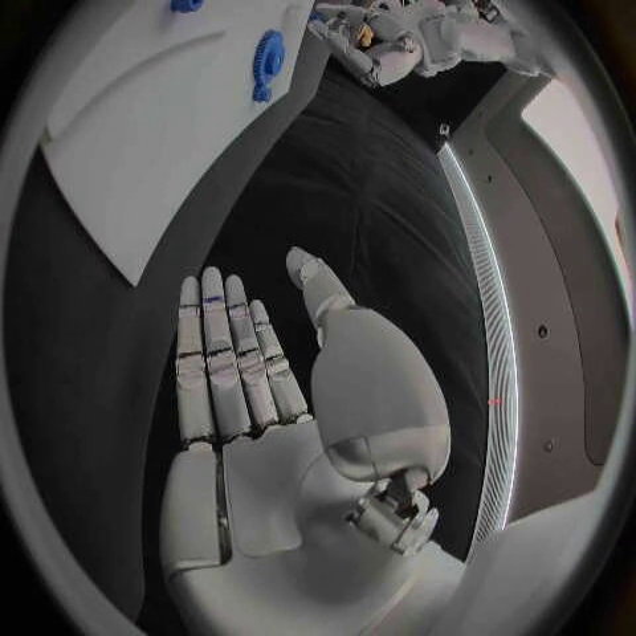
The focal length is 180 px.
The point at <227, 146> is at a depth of 0.170 m.
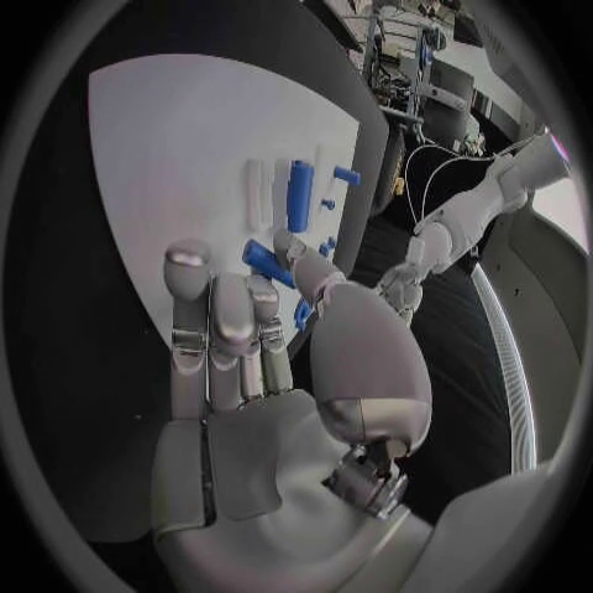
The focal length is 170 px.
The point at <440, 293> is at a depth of 1.420 m.
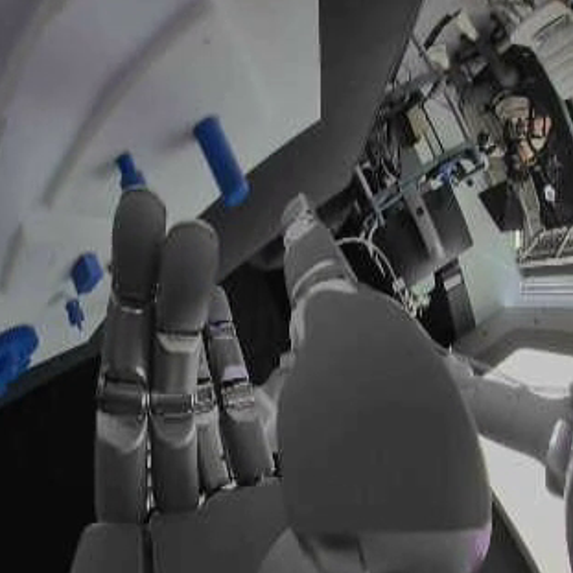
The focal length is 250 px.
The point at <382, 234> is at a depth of 1.209 m.
